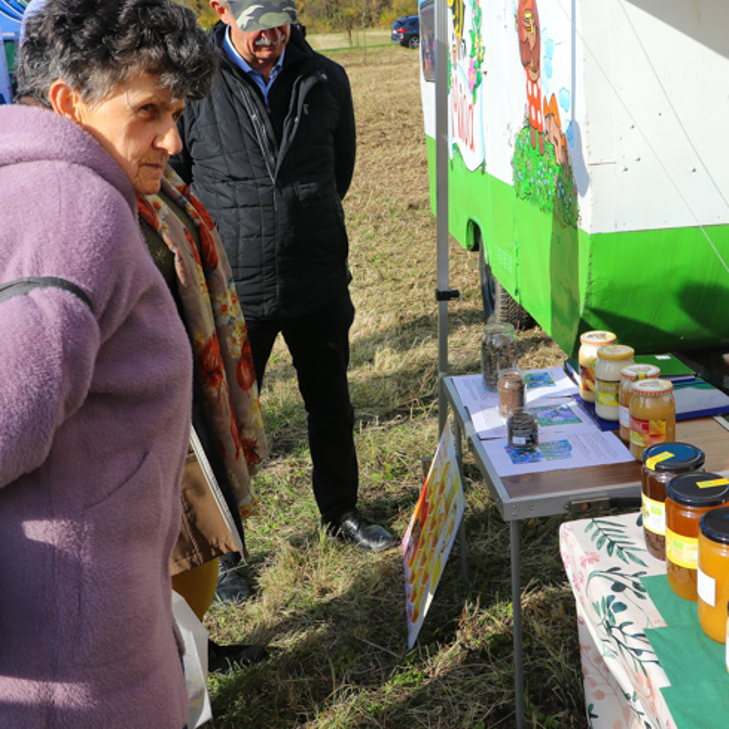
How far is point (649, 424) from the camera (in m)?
2.232
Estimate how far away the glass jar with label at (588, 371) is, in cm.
267.2
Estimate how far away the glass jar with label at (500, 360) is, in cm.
288.9
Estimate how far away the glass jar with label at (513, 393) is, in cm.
259.0
